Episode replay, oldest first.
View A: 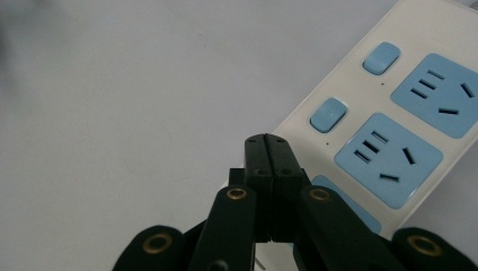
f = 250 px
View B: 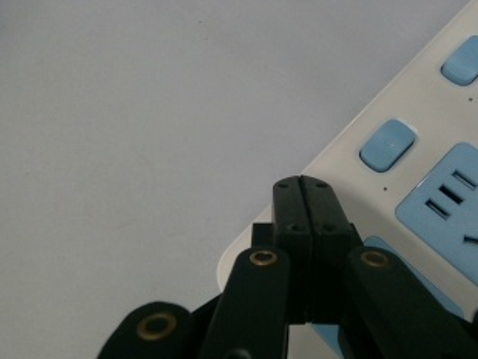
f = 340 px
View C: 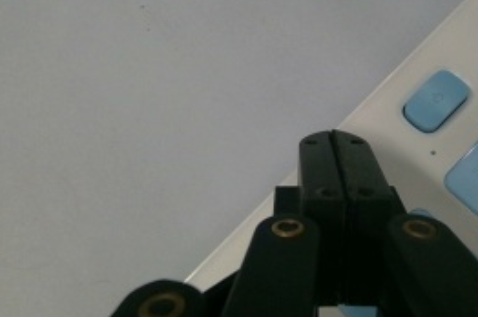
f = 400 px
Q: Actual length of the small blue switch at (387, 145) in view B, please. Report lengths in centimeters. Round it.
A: Approximately 2 cm
